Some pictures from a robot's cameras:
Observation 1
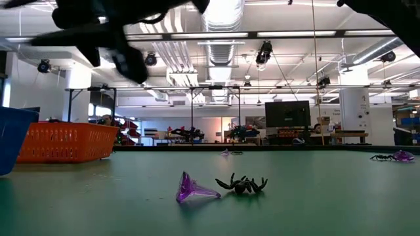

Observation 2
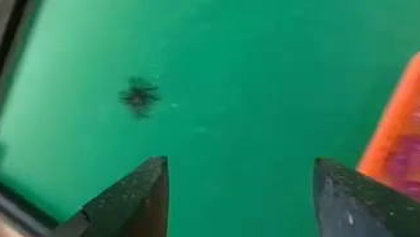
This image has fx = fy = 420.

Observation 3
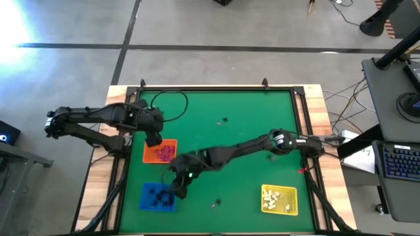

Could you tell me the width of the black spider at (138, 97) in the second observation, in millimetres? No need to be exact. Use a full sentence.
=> The physical width of the black spider at (138, 97) in the second observation comes out to 29 mm.
